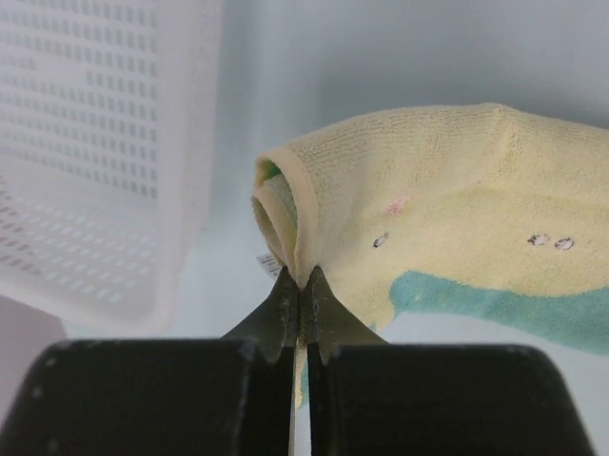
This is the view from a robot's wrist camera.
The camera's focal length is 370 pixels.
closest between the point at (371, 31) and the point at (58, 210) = the point at (371, 31)
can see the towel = yes
